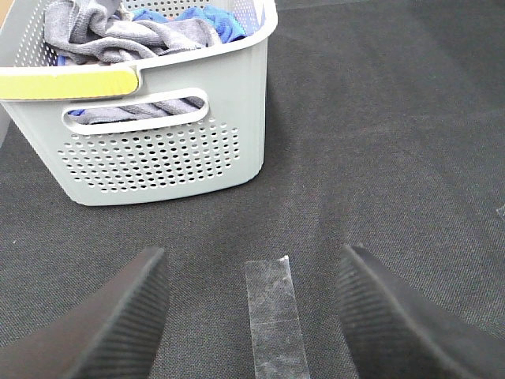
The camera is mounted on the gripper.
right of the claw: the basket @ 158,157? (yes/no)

no

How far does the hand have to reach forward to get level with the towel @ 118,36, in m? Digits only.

0.379

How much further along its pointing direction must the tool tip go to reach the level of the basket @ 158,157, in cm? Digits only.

26.2

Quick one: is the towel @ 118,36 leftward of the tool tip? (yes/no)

yes

